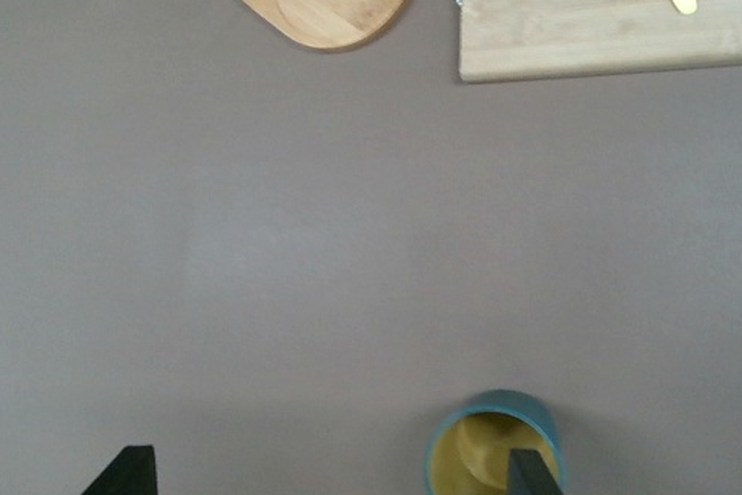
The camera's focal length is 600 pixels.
If the cup were pushed to the right in the image, would it end up nearer the photo's centre?
(A) no (B) yes
(A)
In the camera image, if the gripper moves a little to the right, is it moving toward or away from the cup?
(A) toward (B) away from
(A)
